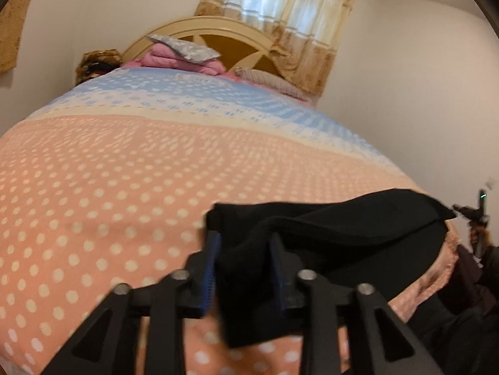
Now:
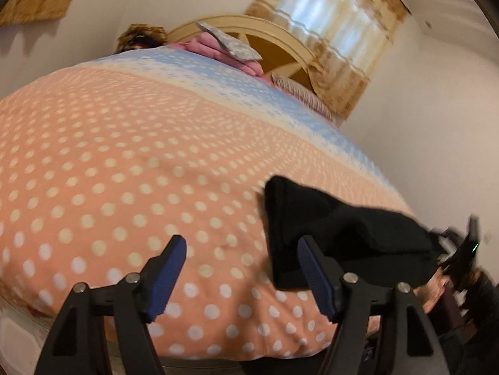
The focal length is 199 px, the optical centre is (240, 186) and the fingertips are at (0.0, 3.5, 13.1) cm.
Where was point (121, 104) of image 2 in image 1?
[54, 158]
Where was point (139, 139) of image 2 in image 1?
[66, 201]
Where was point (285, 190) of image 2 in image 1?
[222, 222]
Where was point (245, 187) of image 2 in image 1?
[185, 226]
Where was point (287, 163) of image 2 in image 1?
[245, 173]
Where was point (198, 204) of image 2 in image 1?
[127, 265]
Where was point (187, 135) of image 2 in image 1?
[117, 177]
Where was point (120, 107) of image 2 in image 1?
[52, 164]
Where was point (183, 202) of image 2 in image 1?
[109, 267]
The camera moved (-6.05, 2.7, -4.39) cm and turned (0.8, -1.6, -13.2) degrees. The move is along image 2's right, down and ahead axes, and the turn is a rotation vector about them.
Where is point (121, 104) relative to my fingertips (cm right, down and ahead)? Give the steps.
In image 1: (54, 158)
Lens distortion: too large to triangulate
Depth ≈ 23.0 cm
Right of the camera ≈ -17.2 cm
Down from the camera ≈ -11.8 cm
From the fingertips = (right, down, depth) - fingertips = (-17.2, -11.8, 23.0) - (0.0, 3.5, 13.1) = (-17.2, -15.3, 9.9) cm
Is that point where the fingertips would close? no
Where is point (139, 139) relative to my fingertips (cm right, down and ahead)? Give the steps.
In image 1: (66, 201)
Lens distortion: too large to triangulate
Depth ≈ 19.2 cm
Right of the camera ≈ -11.0 cm
Down from the camera ≈ -5.0 cm
From the fingertips = (right, down, depth) - fingertips = (-11.0, -5.0, 19.2) - (0.0, 3.5, 13.1) = (-11.0, -8.5, 6.1) cm
Is that point where the fingertips would close? no
